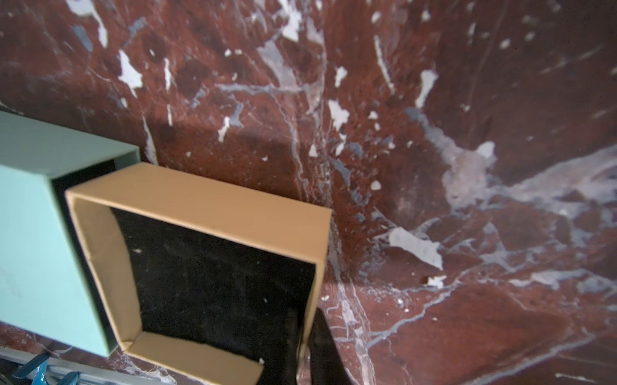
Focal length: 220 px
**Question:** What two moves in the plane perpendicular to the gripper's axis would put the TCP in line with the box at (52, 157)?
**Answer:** 3.5 in left and 2.5 in up in the tool frame.

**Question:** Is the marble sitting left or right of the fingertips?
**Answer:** I'd say right.

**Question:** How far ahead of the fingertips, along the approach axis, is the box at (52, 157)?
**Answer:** That'd be 0.4 in.

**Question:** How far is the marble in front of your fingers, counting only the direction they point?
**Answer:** Looks like 0.5 in.

